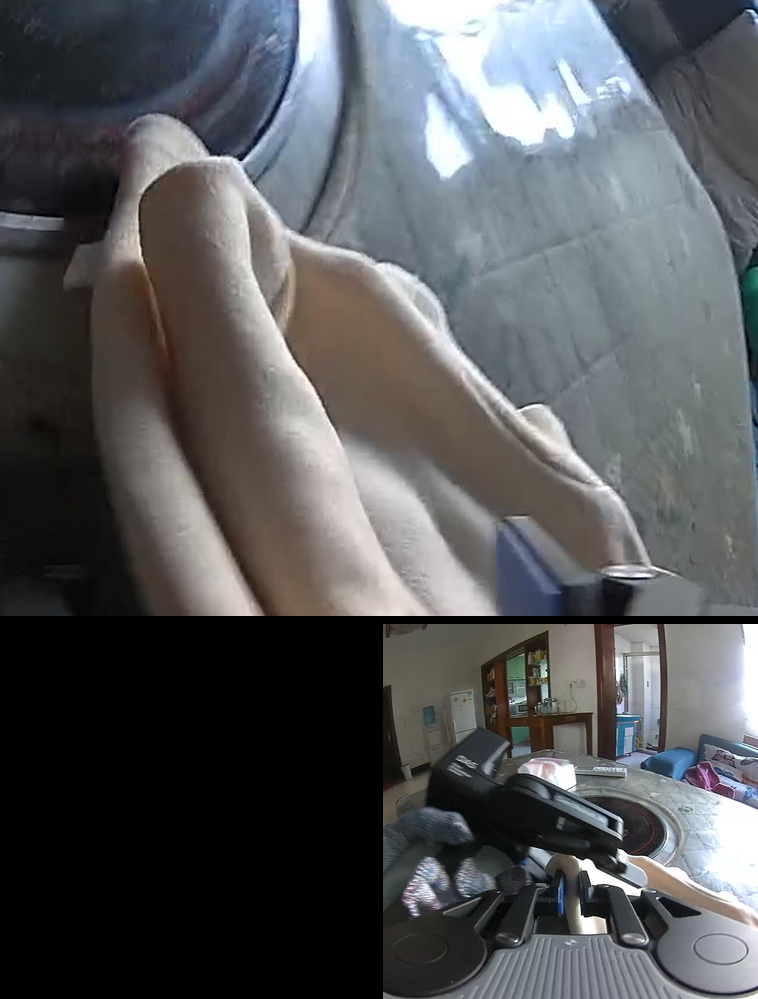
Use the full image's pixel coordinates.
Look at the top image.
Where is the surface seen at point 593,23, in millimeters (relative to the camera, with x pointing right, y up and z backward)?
(143, 190, -551)

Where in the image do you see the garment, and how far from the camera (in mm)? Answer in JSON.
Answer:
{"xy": [253, 415], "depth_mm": 124}

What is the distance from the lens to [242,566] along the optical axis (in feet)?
0.383

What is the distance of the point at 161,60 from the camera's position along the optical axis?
0.209m

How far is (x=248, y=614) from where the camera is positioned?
0.107m

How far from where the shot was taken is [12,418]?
0.488ft

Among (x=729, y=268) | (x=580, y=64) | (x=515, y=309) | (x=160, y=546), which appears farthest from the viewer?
(x=729, y=268)

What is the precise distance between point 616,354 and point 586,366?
0.149 ft

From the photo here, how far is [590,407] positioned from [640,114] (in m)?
0.295

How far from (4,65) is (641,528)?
1.081 feet

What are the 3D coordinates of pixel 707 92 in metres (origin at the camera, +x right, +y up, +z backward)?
(0.827, 0.542, -2.042)

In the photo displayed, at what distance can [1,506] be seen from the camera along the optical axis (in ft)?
0.465

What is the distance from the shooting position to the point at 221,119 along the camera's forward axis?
22.2 centimetres

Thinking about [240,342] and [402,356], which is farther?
[402,356]

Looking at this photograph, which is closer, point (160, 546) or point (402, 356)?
point (160, 546)

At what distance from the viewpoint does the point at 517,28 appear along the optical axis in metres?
0.428

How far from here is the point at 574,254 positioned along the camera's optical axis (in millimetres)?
399

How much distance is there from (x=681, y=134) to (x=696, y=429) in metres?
1.664
